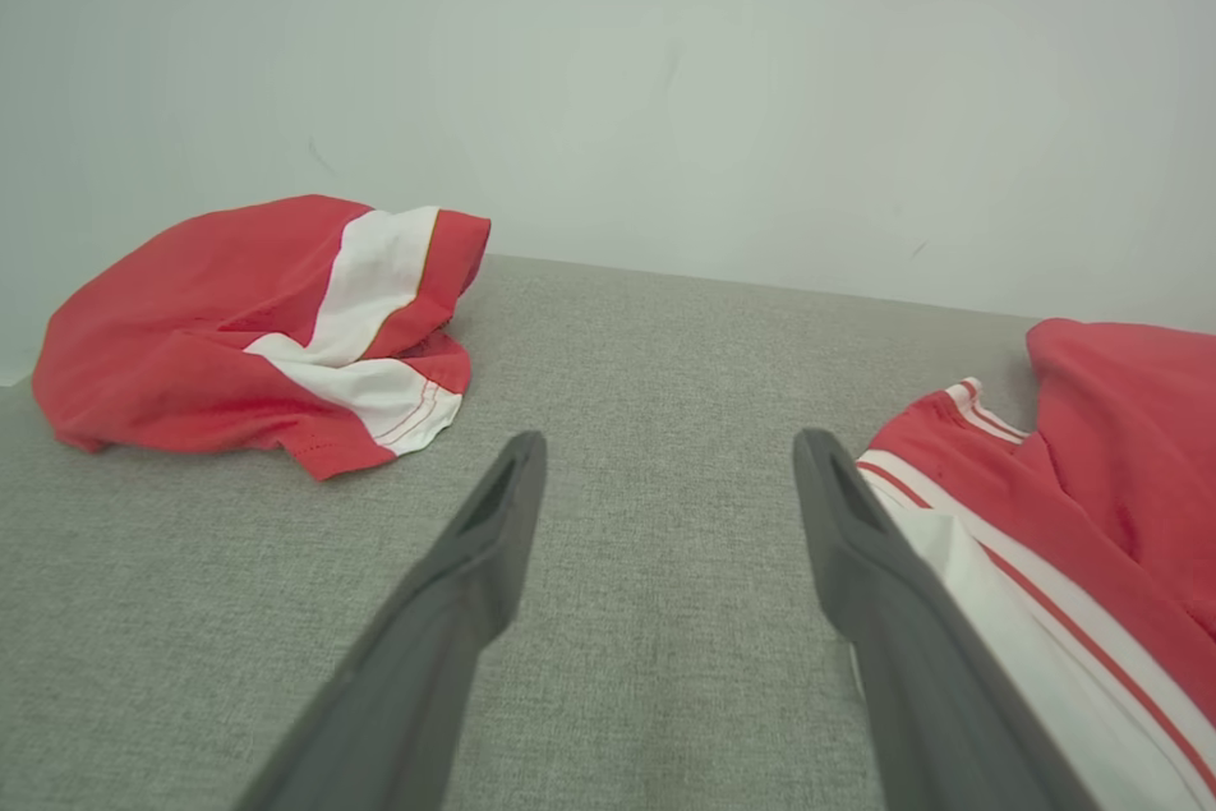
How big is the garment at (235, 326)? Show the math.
True size ≈ 19.7 cm
Endpoints: (63, 306), (466, 354)
Size in pixels = √((466 − 63)² + (354 − 306)²) = 406 px
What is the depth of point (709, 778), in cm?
17.2
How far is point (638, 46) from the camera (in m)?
0.529
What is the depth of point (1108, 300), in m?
0.650
